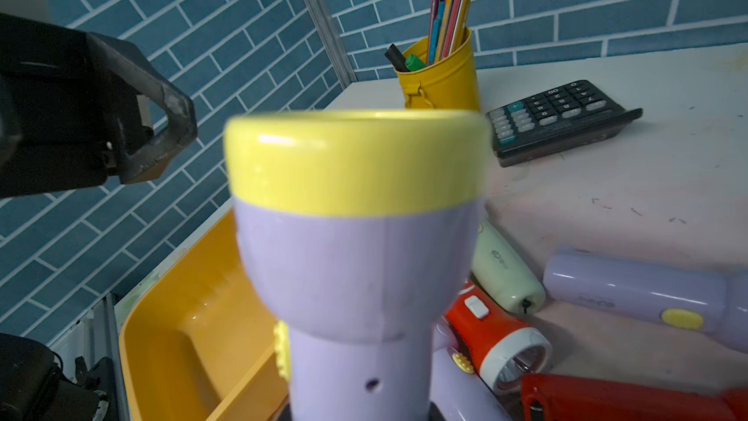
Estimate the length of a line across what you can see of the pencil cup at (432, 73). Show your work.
Real size ≈ 9.1 cm
Opposite edges: (398, 78), (475, 69)
Size in the image = √((475 - 398)² + (78 - 69)²) = 78 px
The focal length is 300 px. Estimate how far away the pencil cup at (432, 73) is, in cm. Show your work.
Depth = focal length · real size / size in the image = 300 · 9.1 / 78 = 35.0 cm
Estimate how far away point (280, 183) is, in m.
0.047
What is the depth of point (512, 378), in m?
0.195
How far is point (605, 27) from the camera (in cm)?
40.5
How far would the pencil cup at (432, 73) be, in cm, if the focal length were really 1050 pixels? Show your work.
Depth = focal length · real size / size in the image = 1050 · 9.1 / 78 = 122.5 cm
